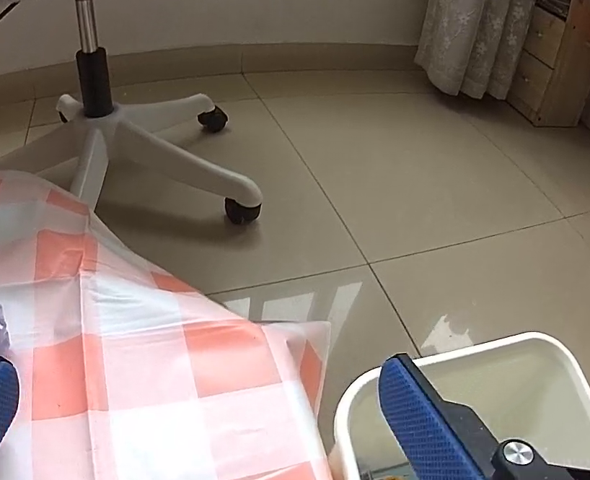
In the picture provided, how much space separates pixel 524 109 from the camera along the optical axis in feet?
4.316

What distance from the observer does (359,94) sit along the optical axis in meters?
1.220

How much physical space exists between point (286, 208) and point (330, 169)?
0.170 metres

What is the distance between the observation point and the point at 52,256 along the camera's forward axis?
1.027ft

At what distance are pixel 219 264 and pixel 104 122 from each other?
0.303 metres

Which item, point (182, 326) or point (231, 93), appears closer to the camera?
point (182, 326)

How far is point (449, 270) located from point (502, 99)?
2.689ft

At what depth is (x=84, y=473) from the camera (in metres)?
0.211

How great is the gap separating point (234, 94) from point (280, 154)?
300 millimetres

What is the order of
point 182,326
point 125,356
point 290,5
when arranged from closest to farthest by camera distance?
1. point 125,356
2. point 182,326
3. point 290,5

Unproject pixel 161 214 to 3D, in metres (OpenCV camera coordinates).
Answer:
(-0.233, -0.046, 0.757)

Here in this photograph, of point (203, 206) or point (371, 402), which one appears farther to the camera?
point (203, 206)

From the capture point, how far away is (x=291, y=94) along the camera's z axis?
1.161 meters

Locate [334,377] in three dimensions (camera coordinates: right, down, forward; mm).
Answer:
(58, 186, 590)

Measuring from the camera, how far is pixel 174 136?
94.6 centimetres

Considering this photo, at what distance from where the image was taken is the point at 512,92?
52.56 inches

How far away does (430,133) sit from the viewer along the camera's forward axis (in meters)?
1.115

